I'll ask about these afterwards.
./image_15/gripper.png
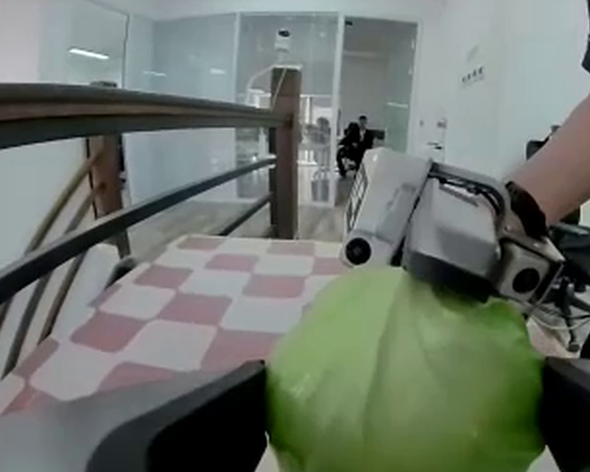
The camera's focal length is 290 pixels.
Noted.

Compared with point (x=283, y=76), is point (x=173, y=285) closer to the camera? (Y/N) Y.
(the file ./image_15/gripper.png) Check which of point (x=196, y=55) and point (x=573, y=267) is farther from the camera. Point (x=196, y=55).
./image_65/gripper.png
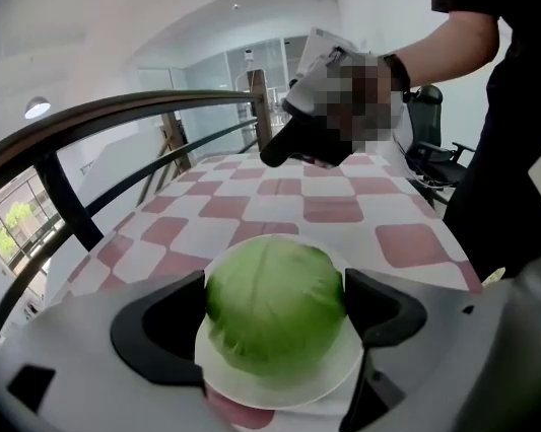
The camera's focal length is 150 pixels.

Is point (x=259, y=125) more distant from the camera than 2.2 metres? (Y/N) N.
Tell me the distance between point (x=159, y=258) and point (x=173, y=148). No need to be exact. About 2.5 metres.
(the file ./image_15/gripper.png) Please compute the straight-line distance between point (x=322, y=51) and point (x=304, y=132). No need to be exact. About 1.1 metres.
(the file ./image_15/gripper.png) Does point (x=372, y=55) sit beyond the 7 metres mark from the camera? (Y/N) N.
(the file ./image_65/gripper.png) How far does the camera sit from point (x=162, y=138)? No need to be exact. About 1.9 metres.
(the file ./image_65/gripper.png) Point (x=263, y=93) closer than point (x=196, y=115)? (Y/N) Y.
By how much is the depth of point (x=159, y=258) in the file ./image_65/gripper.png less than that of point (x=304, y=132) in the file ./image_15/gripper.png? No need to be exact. 3.6 metres.
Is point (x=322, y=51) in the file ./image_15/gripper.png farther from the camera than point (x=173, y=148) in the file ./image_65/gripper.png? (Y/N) Y.
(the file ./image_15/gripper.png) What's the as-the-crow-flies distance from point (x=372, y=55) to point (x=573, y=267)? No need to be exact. About 3.6 metres.
